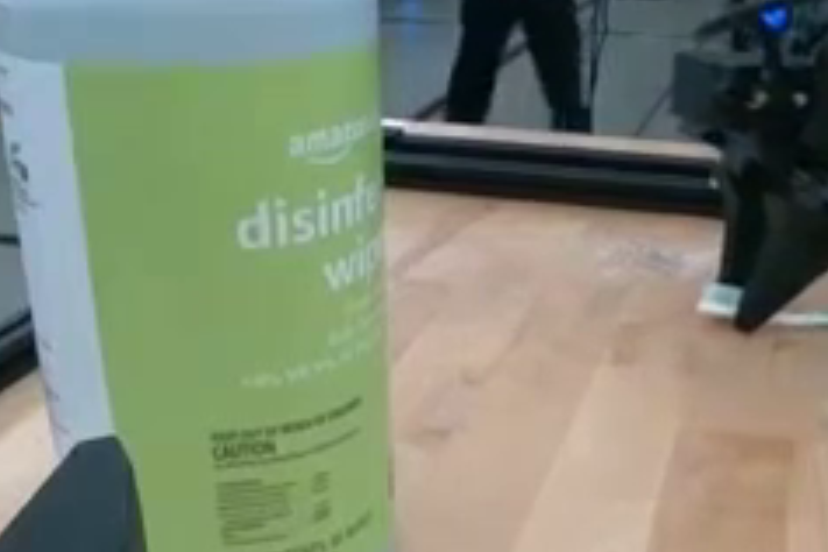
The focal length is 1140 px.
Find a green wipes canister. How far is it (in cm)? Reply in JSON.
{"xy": [179, 22], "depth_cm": 27.2}
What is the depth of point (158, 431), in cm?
31.8
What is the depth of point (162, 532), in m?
0.330
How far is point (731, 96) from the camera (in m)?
0.504
